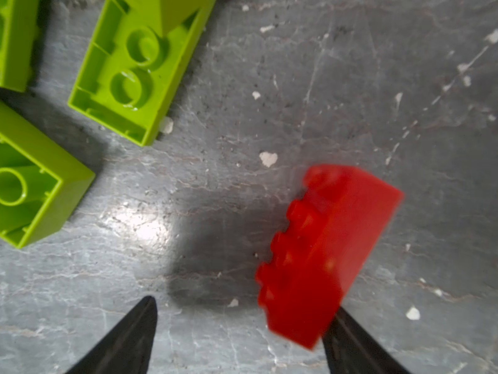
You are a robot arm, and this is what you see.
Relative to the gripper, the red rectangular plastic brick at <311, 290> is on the right.
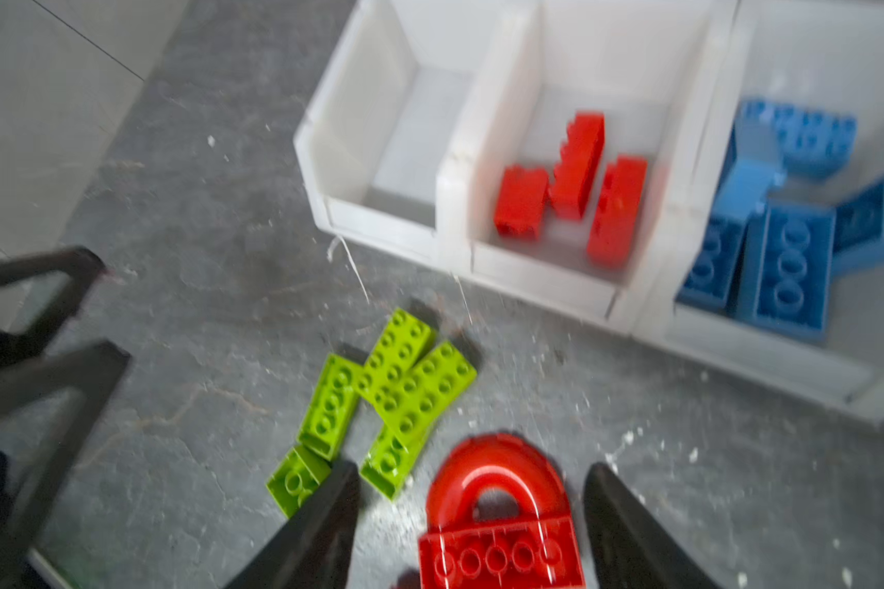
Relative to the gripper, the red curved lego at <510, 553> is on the right.
